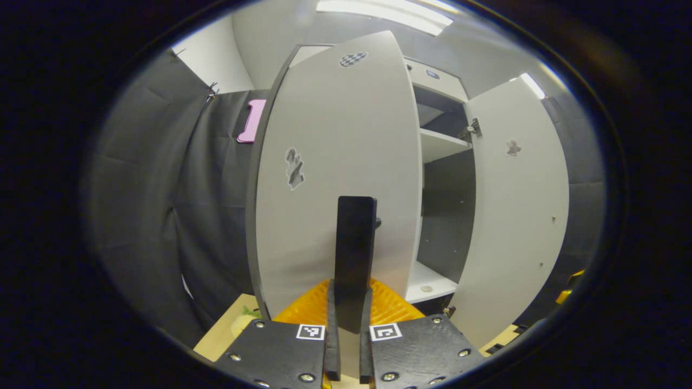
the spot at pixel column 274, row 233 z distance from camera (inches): 6
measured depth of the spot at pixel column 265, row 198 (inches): 6
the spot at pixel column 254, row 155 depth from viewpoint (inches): 6
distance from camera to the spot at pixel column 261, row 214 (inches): 6
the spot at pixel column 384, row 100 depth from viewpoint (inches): 6
